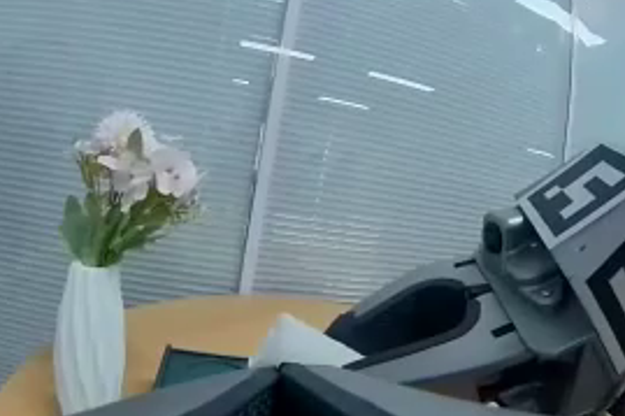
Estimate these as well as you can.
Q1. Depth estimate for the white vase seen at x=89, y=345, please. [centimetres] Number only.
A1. 29.7

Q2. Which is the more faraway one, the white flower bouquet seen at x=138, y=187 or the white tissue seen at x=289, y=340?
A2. white flower bouquet

